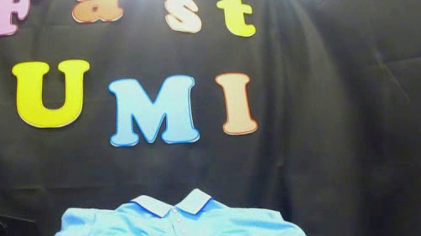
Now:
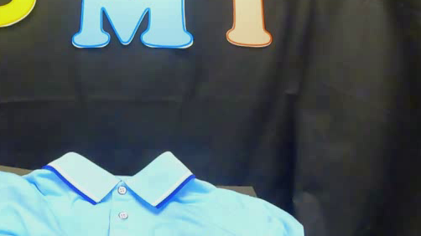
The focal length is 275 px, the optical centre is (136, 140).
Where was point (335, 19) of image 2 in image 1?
[303, 98]
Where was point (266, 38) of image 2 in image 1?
[253, 126]
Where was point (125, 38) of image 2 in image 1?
[150, 138]
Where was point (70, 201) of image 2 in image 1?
[146, 218]
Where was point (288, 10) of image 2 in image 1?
[267, 95]
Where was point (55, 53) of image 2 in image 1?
[97, 150]
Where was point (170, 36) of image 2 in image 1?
[183, 133]
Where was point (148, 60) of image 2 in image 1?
[168, 153]
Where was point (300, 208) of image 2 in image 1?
out of view
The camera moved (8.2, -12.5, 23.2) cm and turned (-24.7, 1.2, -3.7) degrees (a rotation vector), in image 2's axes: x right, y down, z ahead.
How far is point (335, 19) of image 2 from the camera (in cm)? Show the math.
In image 1: (303, 98)
Lens distortion: too large to triangulate
Depth by eye ~ 63.1 cm
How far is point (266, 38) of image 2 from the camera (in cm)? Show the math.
In image 1: (253, 126)
Lens distortion: too large to triangulate
Depth by eye ~ 73.8 cm
